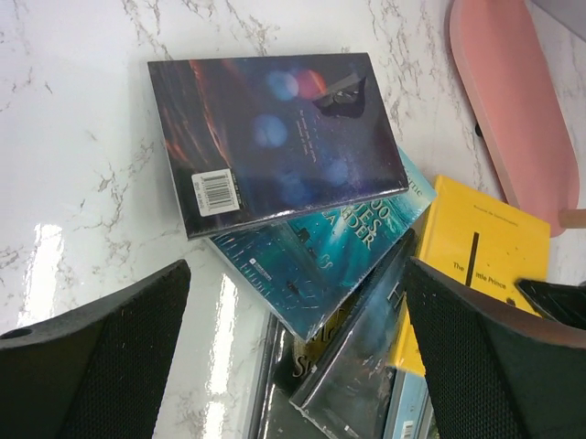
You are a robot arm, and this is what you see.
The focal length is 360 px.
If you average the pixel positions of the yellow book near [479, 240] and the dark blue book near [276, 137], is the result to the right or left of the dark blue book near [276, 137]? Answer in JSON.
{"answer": "right"}

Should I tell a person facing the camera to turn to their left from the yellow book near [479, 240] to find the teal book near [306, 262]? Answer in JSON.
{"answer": "no"}

